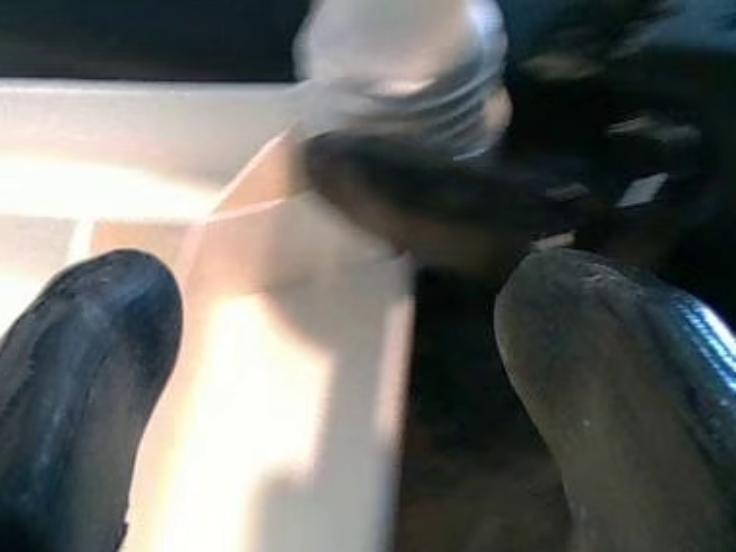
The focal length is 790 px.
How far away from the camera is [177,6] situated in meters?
0.280

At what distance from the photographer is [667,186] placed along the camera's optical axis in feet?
0.496

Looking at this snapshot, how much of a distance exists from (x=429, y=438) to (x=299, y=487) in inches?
1.07

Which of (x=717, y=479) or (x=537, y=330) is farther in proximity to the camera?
(x=537, y=330)

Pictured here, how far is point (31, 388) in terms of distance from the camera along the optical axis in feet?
0.212

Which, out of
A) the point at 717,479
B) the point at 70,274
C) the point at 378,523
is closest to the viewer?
the point at 717,479

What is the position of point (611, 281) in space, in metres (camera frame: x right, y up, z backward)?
(0.025, 0.000, -0.085)

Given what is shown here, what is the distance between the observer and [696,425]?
68mm

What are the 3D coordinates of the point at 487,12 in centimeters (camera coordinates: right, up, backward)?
(2.6, 5.7, -17.1)

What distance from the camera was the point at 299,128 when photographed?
181 millimetres

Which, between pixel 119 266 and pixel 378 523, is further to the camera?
pixel 378 523

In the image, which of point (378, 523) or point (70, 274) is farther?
point (378, 523)

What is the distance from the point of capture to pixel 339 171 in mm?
171

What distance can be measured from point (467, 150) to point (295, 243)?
0.044 meters

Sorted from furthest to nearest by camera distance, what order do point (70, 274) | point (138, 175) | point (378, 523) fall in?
point (138, 175) > point (378, 523) > point (70, 274)

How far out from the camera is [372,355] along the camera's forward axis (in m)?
0.171

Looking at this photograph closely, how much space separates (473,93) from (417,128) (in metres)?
0.014

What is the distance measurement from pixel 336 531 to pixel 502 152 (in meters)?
0.081

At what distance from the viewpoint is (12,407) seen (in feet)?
0.206

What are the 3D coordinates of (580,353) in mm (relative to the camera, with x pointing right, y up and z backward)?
(22, -8, -86)

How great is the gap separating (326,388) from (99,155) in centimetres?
9.5

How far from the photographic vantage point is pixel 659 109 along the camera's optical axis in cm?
15.2
